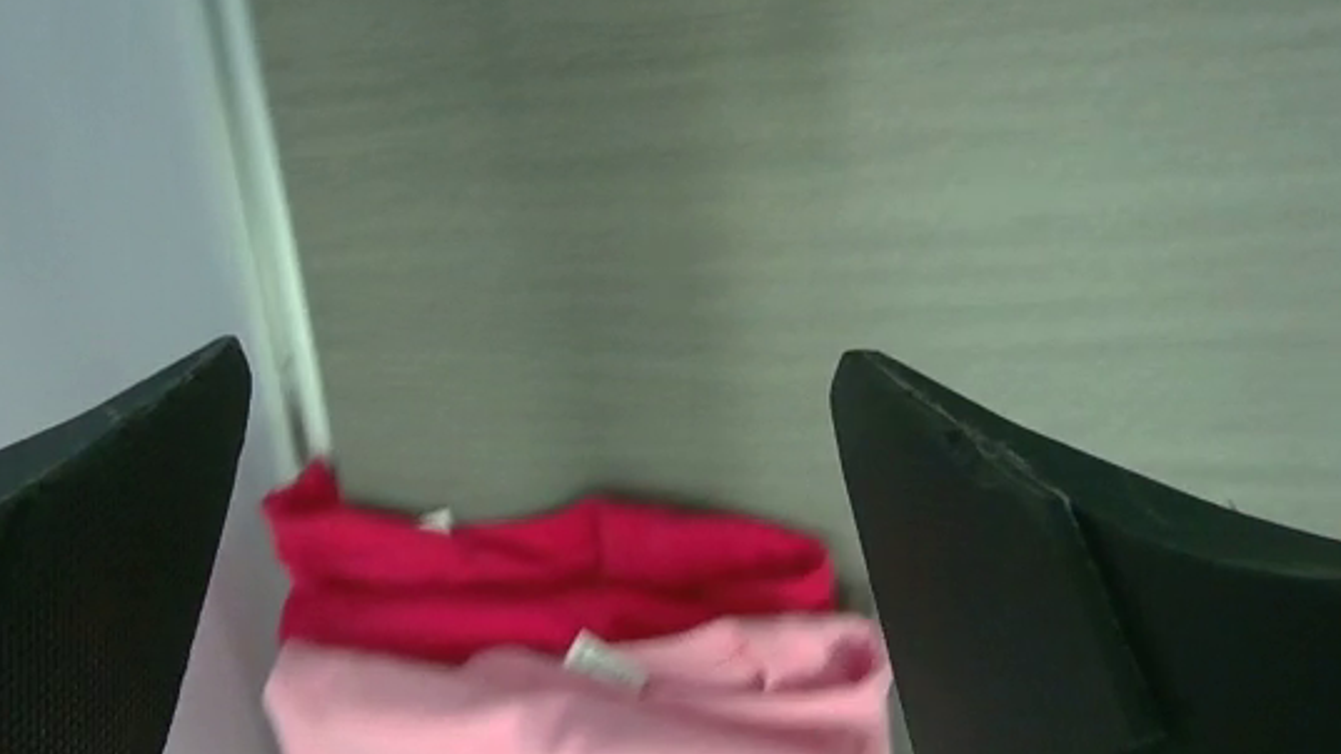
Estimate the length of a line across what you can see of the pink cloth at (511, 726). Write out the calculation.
True size ≈ 23.1 cm
Edges: (273, 726), (885, 726)
Size in the image = 885 - 273 = 612 px
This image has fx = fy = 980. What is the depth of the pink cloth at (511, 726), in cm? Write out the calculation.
Distance from the camera = focal length * true size / size in the image = 980 * 23.1 / 612 = 37.0 cm
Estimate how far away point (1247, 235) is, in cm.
30.3
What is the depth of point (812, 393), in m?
0.355
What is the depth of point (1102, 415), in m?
0.330
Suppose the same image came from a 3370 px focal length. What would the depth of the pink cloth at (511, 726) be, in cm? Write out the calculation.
Distance from the camera = focal length * true size / size in the image = 3370 * 23.1 / 612 = 127.2 cm
